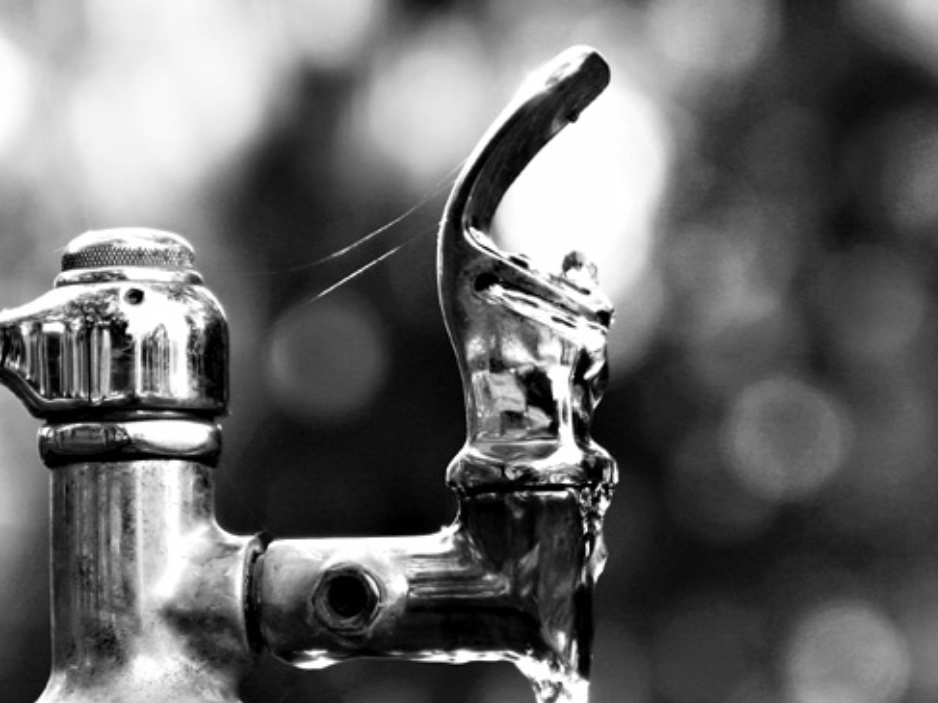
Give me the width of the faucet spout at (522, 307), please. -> 1.2 in
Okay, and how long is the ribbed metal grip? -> 0.9 in
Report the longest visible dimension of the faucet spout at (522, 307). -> 2.7 in
